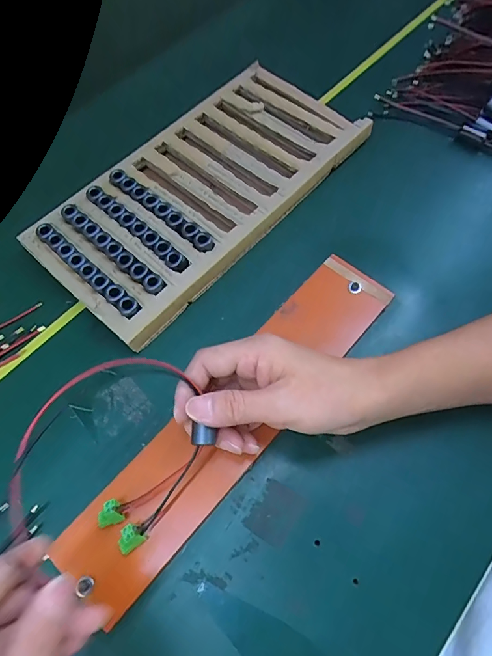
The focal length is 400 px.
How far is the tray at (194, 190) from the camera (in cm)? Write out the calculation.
Edges: (77, 299), (301, 89)
Physical span ≈ 32.5 cm
Span in pixels = √((301 - 77)² + (299 - 89)²) = 307 px
Distance = focal length · physical span / span in pixels = 400 · 32.5 / 307 = 42.3 cm
